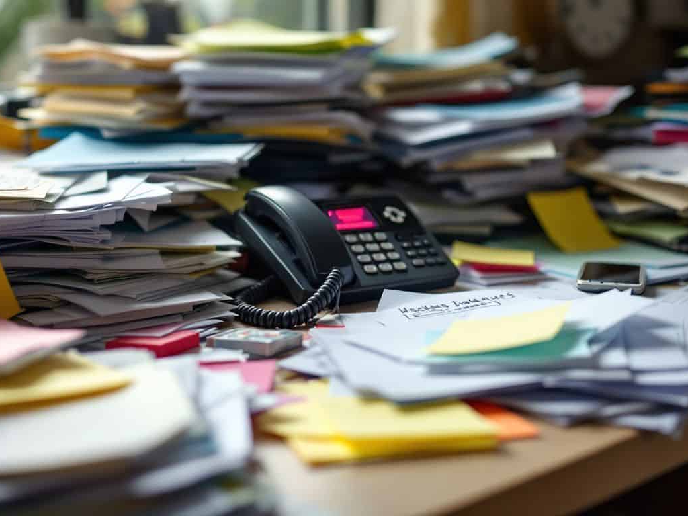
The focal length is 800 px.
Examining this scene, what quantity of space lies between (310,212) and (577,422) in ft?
1.37

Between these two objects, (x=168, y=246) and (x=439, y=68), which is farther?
(x=439, y=68)

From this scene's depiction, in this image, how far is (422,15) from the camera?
1.64m

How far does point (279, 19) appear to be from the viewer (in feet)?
6.85

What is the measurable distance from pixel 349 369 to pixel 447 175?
0.62 metres

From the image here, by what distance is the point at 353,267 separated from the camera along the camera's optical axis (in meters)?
0.87

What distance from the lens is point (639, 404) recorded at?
57cm

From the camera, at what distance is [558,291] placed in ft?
2.94

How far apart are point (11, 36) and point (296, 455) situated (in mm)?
4534

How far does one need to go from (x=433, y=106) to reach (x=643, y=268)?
42 cm

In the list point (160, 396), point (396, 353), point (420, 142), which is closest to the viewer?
point (160, 396)

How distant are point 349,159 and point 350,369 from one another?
636mm

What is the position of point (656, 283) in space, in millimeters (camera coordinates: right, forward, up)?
(372, 944, -30)

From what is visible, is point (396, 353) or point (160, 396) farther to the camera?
point (396, 353)

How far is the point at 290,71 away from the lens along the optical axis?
1.10 m

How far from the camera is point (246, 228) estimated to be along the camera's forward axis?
905 millimetres

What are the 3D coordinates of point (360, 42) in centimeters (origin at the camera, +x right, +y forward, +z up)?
(2, 113, 30)

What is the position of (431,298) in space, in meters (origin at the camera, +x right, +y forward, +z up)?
(0.09, 0.83, -0.04)

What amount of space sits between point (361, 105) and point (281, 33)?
0.54 ft

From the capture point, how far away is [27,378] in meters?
0.54

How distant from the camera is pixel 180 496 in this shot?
45 centimetres

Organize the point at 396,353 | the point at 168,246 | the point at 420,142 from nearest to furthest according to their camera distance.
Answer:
the point at 396,353, the point at 168,246, the point at 420,142

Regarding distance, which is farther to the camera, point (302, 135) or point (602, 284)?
point (302, 135)
